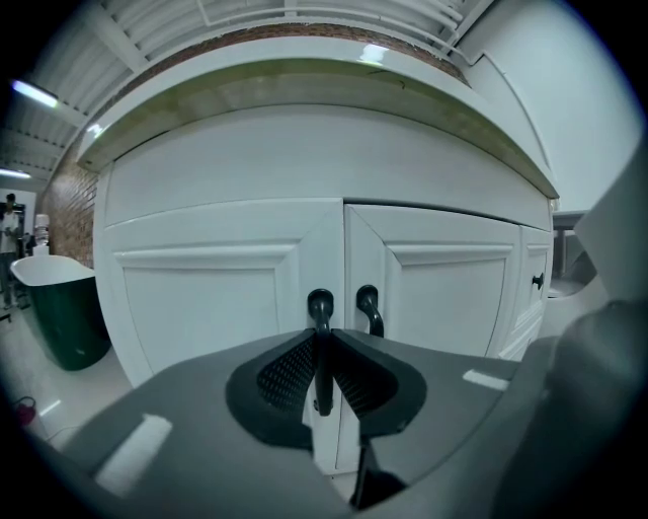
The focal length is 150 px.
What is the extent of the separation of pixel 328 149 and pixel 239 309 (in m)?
0.15

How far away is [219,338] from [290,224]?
0.13 metres

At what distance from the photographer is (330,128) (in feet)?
0.35

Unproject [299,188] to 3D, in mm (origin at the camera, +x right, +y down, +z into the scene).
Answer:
(-20, -53, 110)

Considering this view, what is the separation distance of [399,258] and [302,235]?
3.30 inches

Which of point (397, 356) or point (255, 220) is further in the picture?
point (255, 220)

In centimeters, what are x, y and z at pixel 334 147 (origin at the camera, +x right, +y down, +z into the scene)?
(0.8, -8.9, 10.8)

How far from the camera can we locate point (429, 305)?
13.0 centimetres

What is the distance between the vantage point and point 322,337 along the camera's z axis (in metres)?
0.10

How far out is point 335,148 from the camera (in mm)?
108

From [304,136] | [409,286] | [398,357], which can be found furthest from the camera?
[409,286]

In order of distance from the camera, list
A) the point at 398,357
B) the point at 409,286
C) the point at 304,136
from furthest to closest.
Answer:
1. the point at 409,286
2. the point at 304,136
3. the point at 398,357

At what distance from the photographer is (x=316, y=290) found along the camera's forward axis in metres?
0.12

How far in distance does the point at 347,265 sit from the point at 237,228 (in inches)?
3.79

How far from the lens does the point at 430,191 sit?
11.9cm

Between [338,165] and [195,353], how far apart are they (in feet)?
0.76

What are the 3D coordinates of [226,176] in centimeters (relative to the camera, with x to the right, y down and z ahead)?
(-8.0, -6.6, 10.3)

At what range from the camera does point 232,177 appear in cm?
10.4

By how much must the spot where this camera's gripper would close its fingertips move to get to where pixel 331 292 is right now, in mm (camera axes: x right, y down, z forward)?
(-3, -25, 14)

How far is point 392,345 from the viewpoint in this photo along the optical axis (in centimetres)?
7.5

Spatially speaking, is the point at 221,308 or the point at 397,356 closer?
the point at 397,356

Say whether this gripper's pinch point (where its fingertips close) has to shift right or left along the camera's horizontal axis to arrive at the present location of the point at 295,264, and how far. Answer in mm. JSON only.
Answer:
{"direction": "left", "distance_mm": 32}

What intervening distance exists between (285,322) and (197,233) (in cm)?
11.3

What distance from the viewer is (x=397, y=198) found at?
0.12m

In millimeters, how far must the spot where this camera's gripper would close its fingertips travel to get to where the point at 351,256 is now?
56

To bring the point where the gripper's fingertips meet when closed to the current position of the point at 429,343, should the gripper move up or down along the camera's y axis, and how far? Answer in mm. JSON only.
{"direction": "down", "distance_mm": 42}
